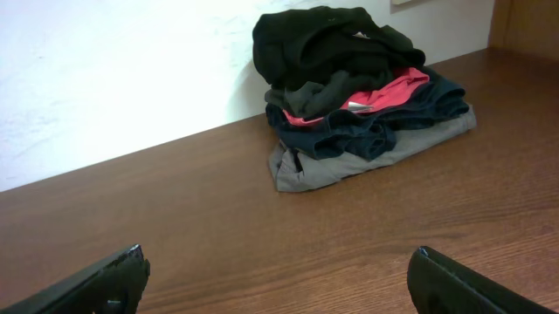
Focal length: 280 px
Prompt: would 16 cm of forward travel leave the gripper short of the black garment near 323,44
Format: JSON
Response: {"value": true}

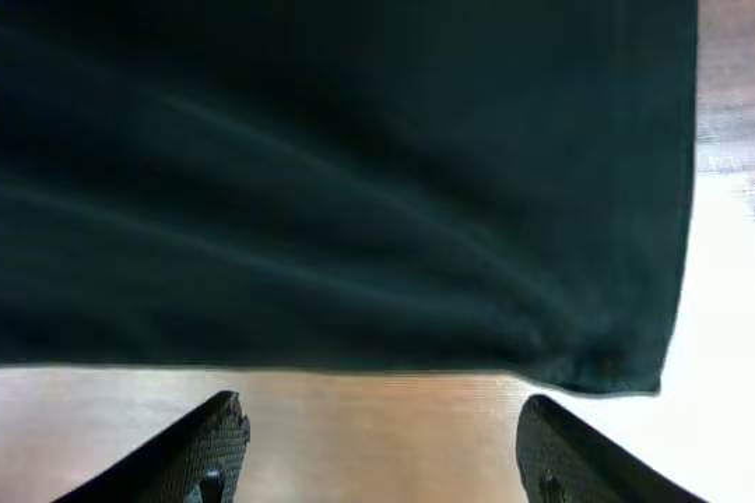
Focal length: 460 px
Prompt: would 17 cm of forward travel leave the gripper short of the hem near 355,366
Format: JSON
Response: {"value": false}

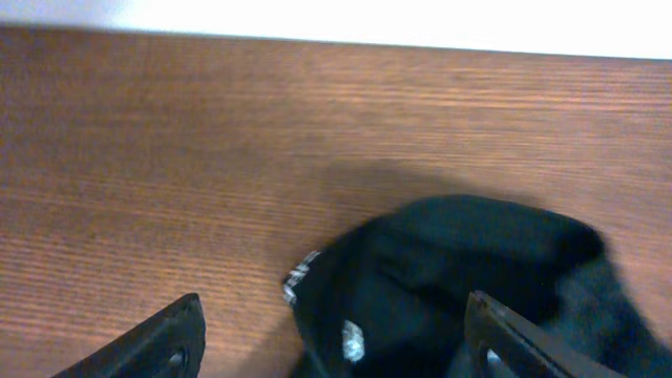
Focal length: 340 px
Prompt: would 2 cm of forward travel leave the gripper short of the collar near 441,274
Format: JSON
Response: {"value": true}

